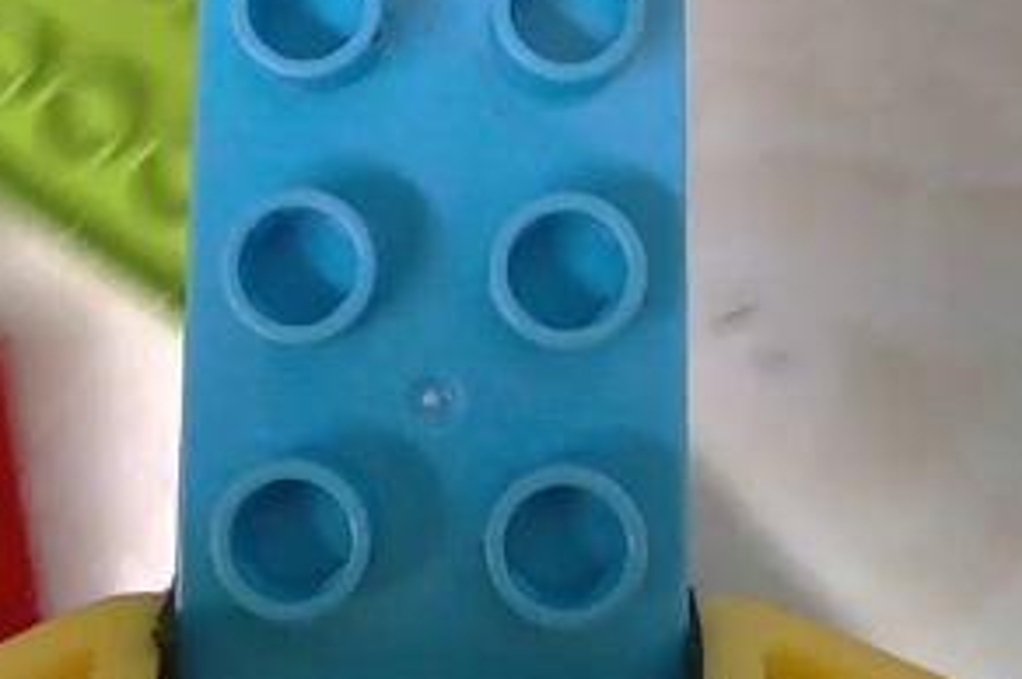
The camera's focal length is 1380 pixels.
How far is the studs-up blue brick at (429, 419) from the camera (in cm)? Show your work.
True size ~ 3.0 cm
Endpoints: (188, 412), (685, 428)
Size in the image = sqrt((685 - 188)**2 + (428 - 412)**2) = 497 px
Distance from the camera = focal length * true size / size in the image = 1380 * 3.0 / 497 = 8.3 cm
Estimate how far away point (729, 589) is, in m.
0.196
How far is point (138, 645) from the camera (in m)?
0.083
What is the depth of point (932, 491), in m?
0.195
